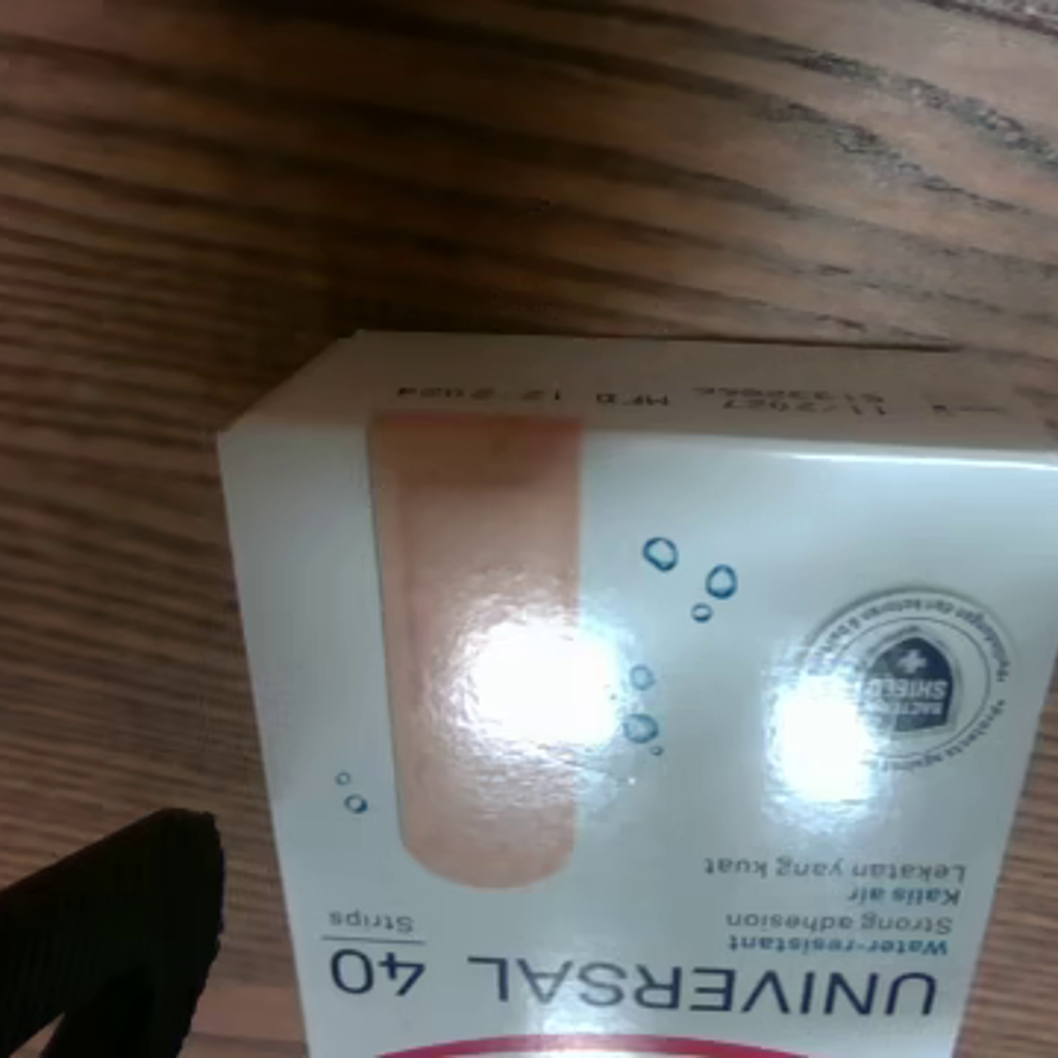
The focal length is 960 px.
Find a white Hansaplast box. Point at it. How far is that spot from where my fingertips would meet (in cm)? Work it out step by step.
Where the fingertips would meet: pixel (660, 869), depth ≈ 9.5 cm
White Hansaplast box: pixel (656, 574), depth ≈ 8.9 cm
Ahead = object depth − fingertip depth = 8.9 − 9.5 = -0.6 cm
Right of the fingertips ≈ 0.0 cm
Down from the fingertips ≈ -3.0 cm
Straight-line distance = √(ahead² + right² + down²) = √((-0.6)² + 0.0² + (-3.0)²) = 3.1 cm
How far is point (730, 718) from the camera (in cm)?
9.6
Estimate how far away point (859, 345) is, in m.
0.11
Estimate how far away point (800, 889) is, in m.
0.10
